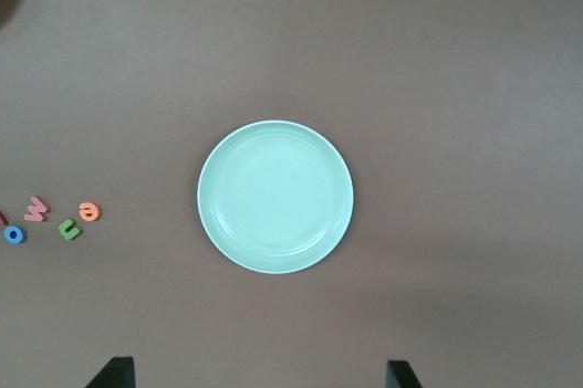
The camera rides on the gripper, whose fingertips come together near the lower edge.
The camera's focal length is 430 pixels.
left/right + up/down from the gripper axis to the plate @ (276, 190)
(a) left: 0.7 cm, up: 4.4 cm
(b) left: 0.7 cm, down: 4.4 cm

(a)

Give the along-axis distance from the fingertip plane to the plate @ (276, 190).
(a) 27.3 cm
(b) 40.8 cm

(b)

